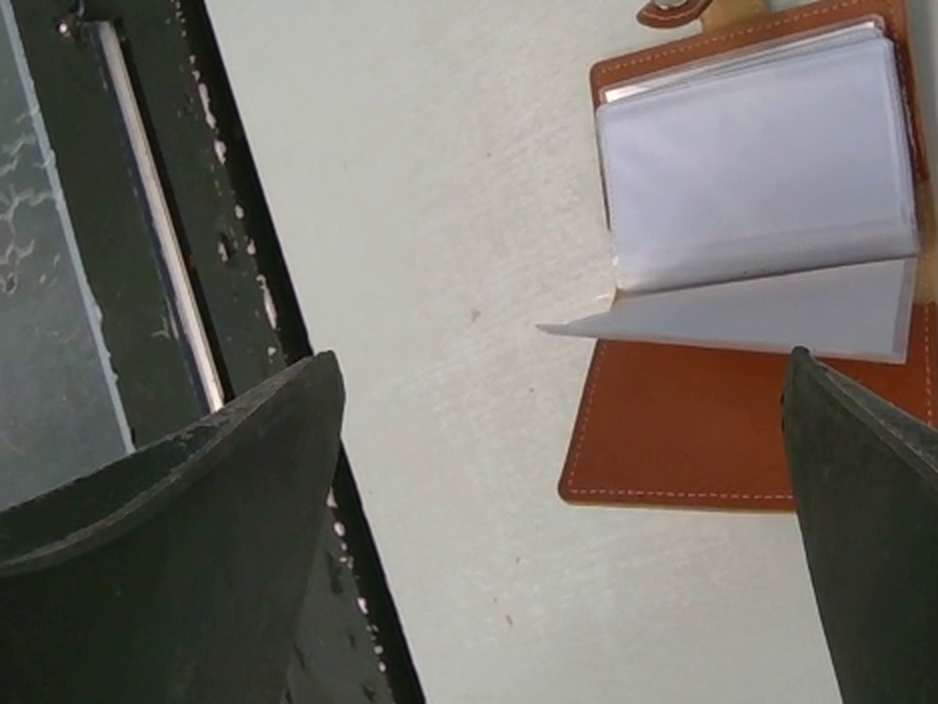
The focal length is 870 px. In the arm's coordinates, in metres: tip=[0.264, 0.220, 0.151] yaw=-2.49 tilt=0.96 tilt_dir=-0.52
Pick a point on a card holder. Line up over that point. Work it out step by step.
Card holder: pixel (675, 433)
Spot straight below the gripper: (732, 328)
Gap right in the image ≈ -0.017 m
Gap up in the image ≈ -0.031 m
Image right, in the arm's axes = (cos(yaw), sin(yaw)) = (cos(-2.49), sin(-2.49)) = (-0.795, -0.606)
Image up, in the arm's axes = (-sin(yaw), cos(yaw)) = (0.606, -0.795)
Move = gap right × image right + gap up × image up = -0.017 × (-0.795, -0.606) + (-0.031) × (0.606, -0.795) = (-0.005, 0.035) m
New position = tip + move = (0.264, 0.220) + (-0.005, 0.035) = (0.259, 0.255) m
Distance to move = √((-0.005)² + 0.035²) = 0.035 m
Lined up to begin with (within 0.02 m)? 0.035 ≥ 0.02, so no
